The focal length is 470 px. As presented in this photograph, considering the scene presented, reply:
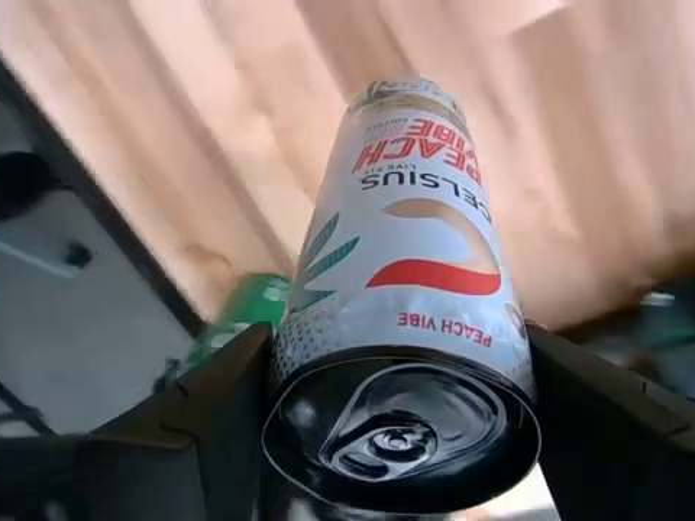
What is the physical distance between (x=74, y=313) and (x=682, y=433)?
166.0 centimetres

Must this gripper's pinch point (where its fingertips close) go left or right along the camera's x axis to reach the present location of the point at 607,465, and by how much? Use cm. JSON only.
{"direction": "right", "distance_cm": 2.7}

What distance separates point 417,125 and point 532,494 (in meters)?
0.402

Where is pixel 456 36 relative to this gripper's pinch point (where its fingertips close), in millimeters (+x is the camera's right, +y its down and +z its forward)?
(49, -147, 157)

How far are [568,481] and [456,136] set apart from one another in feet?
0.304

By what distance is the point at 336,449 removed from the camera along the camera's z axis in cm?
9.1

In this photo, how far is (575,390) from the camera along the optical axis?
79mm

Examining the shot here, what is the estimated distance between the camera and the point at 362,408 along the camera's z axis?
0.278 feet

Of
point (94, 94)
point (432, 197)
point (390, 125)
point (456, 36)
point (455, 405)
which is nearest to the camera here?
point (455, 405)

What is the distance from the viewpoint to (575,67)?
0.264 meters

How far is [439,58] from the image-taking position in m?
0.272

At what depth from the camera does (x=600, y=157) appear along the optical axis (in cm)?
28.5

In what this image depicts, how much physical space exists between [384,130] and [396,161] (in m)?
0.018

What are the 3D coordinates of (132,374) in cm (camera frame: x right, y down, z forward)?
(-70.3, 37.2, 154.5)

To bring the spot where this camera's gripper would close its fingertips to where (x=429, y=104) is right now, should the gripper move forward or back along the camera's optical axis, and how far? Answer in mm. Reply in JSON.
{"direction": "forward", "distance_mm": 36}

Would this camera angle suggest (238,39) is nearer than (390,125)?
No

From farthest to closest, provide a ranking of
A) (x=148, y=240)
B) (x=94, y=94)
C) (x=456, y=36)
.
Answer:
(x=148, y=240)
(x=94, y=94)
(x=456, y=36)

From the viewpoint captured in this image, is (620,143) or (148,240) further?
(148,240)

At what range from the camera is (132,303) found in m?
1.412

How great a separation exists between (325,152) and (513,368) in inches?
9.68

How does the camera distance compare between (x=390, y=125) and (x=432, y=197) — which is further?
(x=390, y=125)

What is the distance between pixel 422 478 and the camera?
0.095m

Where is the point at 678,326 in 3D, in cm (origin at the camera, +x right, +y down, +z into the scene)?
(21.7, 4.3, 30.0)

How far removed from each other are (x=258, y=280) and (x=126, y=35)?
0.579 feet

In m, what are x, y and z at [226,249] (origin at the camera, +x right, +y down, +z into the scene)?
(-0.089, -0.008, 0.348)

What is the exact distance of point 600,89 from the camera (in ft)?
0.878

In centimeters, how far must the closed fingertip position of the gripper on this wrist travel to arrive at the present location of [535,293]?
25.5
